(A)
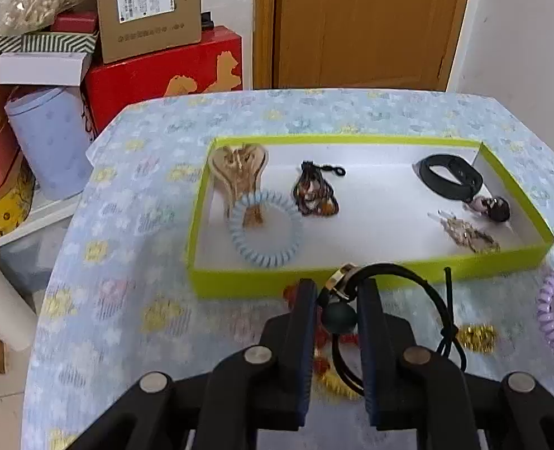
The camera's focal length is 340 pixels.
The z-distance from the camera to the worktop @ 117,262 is 249 millimetres.
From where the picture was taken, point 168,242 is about 264 millimetres away.
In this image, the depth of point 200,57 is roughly 742 millimetres.
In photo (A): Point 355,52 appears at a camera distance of 1047 millimetres.
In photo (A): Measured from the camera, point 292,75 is 1022 millimetres away.
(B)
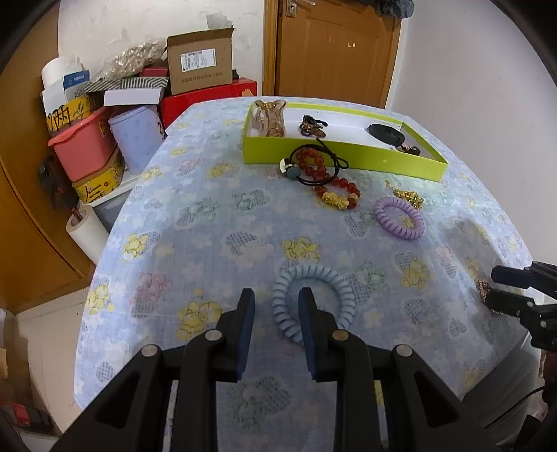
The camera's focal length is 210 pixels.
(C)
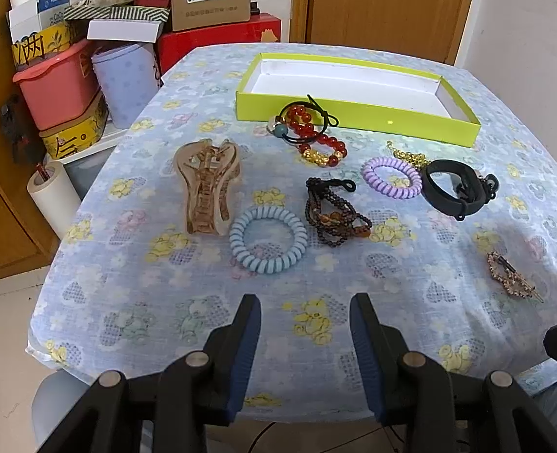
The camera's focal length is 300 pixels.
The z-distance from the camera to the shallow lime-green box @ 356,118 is 293 millimetres.
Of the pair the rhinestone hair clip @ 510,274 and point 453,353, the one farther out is the rhinestone hair clip @ 510,274.
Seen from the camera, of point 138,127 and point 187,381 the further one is point 138,127.
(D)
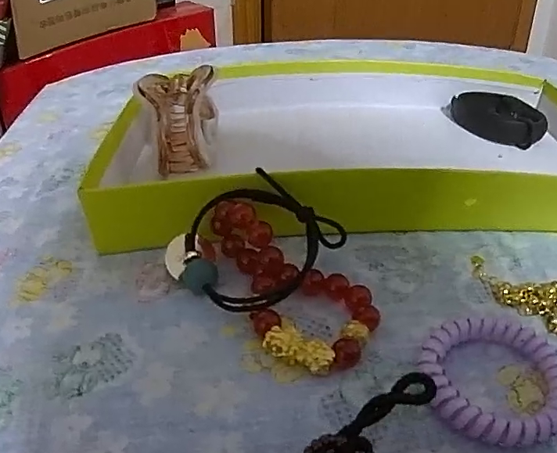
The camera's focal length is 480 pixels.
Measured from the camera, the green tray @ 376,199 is 196 millimetres away.
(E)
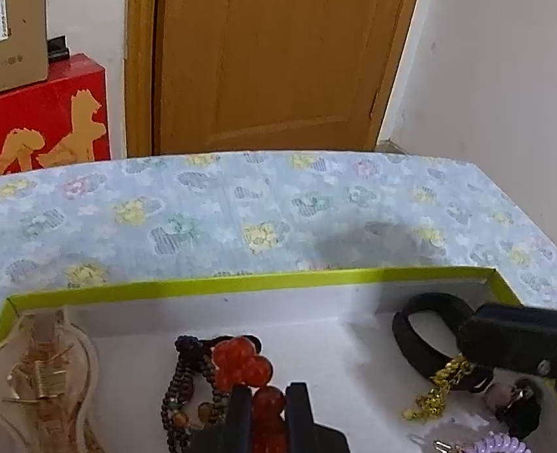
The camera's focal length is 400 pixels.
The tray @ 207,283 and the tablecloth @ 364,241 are 137 millimetres apart.
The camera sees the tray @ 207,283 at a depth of 185 millimetres.
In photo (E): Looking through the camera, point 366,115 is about 1348 millimetres away.
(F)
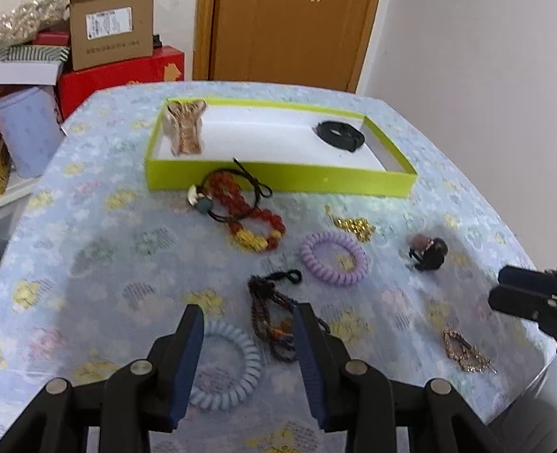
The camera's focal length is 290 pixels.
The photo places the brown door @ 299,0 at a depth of 922 millimetres.
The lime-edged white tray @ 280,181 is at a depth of 268 millimetres.
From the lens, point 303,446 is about 125 millimetres away.
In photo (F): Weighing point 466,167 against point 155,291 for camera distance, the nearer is point 155,291.
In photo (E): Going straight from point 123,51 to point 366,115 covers 856 millimetres.
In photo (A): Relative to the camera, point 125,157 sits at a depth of 351 millimetres.
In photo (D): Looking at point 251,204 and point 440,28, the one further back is point 440,28.
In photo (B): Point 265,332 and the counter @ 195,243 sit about 85 millimetres from each other.
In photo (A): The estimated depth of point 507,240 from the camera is 253 millimetres.
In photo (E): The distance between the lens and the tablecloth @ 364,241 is 283 millimetres.
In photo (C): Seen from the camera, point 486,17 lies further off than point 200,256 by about 745 millimetres.
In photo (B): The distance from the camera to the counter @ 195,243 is 156 millimetres.
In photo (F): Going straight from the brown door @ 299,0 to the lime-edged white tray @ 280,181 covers 1097 millimetres.
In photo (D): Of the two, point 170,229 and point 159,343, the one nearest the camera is point 159,343.
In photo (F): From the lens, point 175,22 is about 783 millimetres away.
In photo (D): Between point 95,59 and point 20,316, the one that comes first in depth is point 20,316.
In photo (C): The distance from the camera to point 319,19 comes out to 928 millimetres.
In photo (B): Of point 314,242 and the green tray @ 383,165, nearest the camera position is point 314,242.
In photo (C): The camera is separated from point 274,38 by 842 millimetres.
